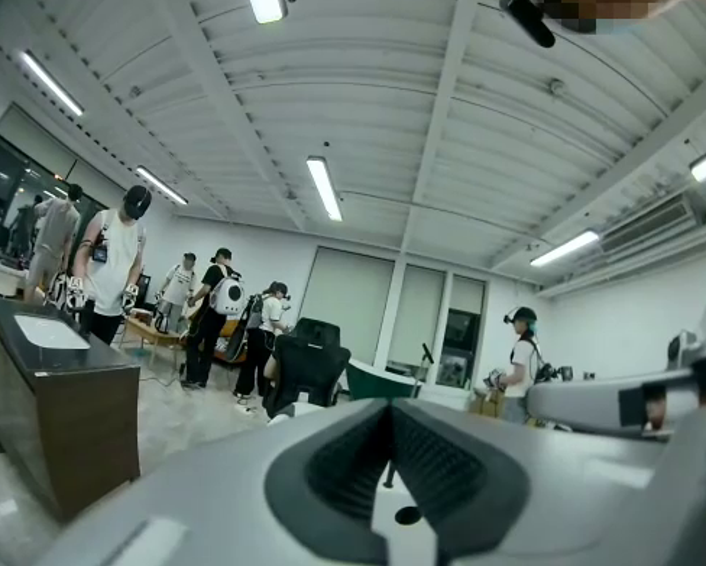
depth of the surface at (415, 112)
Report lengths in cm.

149.0

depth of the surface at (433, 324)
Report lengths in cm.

373.9

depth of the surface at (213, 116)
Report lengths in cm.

191.7

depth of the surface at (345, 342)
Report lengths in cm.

383.2

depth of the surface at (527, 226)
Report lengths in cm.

235.1

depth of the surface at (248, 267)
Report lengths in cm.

426.5

